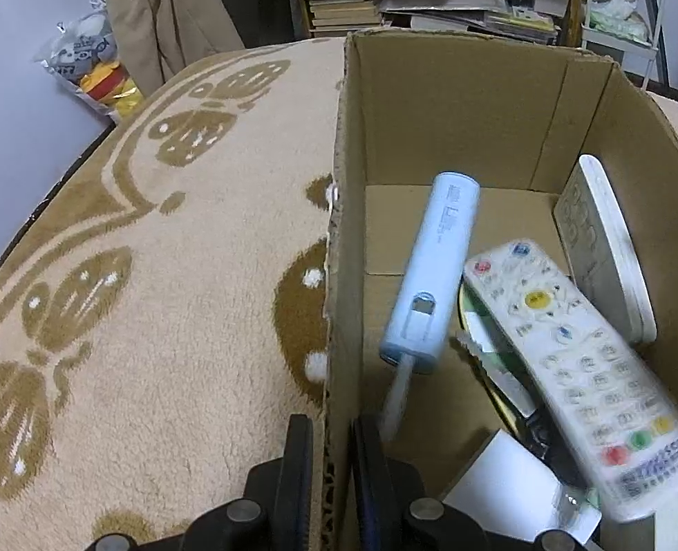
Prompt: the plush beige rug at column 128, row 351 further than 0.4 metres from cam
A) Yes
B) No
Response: B

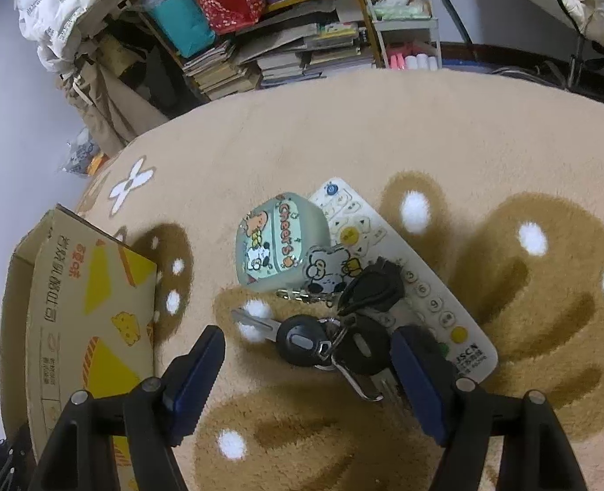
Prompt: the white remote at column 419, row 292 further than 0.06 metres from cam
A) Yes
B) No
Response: A

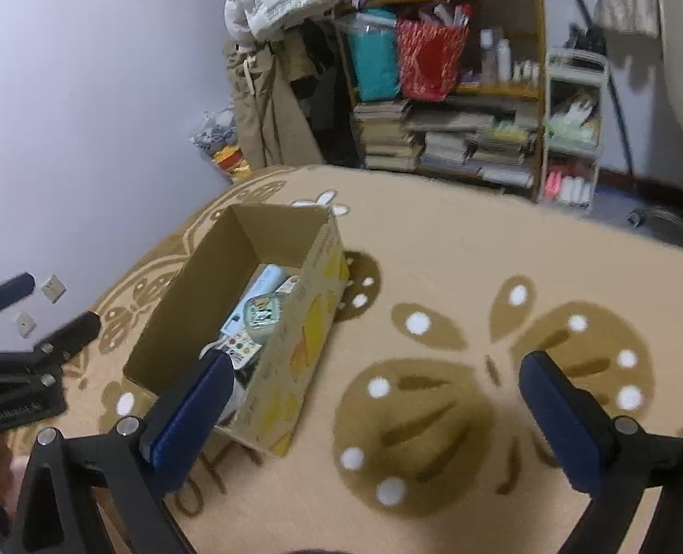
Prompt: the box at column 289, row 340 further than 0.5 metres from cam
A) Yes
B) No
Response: B

